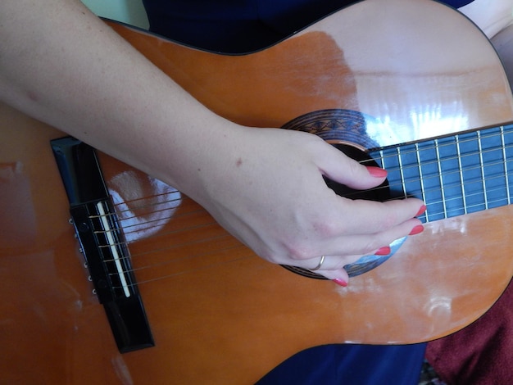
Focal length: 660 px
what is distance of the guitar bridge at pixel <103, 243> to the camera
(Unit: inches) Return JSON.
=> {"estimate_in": 20.5}
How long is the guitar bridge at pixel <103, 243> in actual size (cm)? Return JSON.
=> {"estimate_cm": 17.5}
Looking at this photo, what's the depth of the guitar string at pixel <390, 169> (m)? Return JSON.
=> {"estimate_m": 0.532}
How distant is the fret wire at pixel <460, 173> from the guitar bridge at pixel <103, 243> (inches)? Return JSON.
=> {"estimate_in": 11.6}
